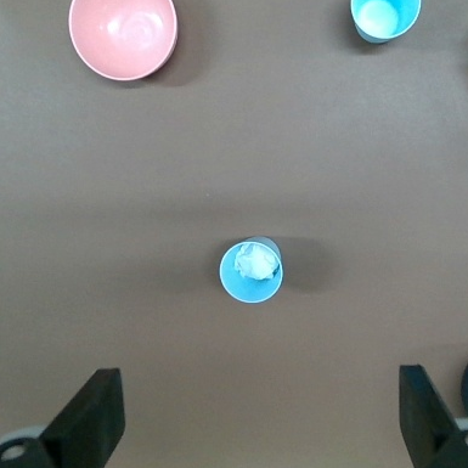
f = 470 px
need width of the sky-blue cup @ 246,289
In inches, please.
3.1
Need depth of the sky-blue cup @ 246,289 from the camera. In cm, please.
60.4
